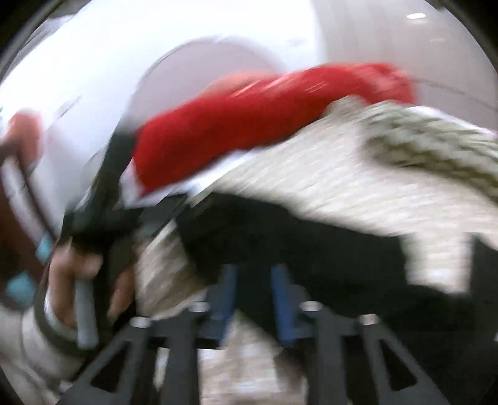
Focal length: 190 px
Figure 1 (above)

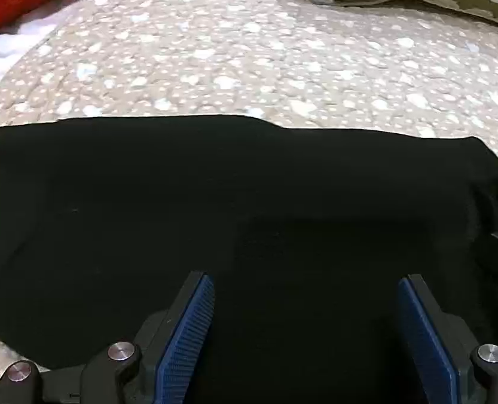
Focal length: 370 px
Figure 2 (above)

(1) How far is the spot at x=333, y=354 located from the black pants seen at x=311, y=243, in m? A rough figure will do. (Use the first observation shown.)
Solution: Approx. 0.16 meters
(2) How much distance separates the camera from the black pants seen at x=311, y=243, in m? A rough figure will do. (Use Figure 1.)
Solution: Approx. 0.20 meters
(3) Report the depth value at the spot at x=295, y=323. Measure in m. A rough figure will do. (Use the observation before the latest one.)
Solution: Approx. 0.07 meters
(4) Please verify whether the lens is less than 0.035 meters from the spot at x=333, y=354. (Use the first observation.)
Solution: No
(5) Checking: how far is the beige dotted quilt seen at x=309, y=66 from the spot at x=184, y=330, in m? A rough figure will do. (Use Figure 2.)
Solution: Approx. 0.23 meters
